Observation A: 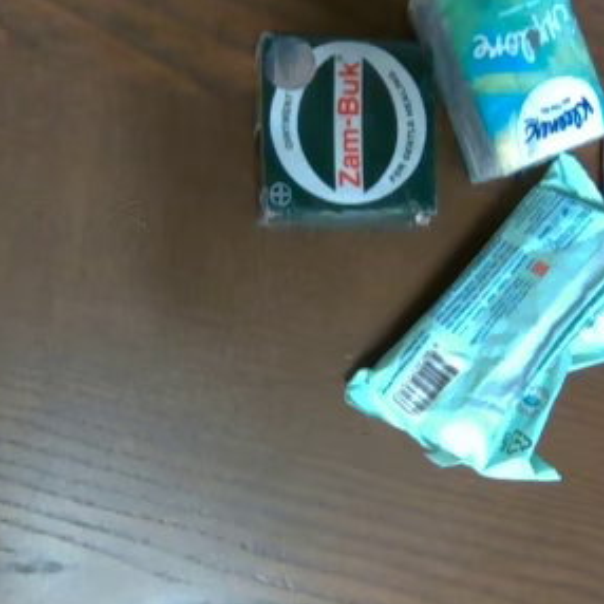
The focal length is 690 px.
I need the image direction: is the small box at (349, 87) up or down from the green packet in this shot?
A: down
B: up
B
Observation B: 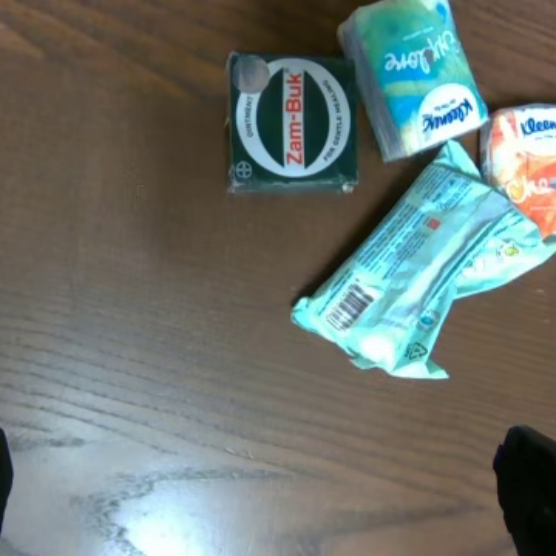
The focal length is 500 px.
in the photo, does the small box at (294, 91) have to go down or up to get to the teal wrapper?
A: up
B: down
B
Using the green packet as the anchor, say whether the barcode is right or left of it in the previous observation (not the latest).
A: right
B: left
B
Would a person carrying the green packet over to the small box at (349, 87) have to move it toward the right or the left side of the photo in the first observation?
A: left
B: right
A
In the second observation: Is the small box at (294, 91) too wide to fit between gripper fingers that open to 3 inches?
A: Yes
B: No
B
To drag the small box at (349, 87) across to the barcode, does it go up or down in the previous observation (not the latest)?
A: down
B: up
A
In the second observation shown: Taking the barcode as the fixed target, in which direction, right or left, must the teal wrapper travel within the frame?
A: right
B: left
B
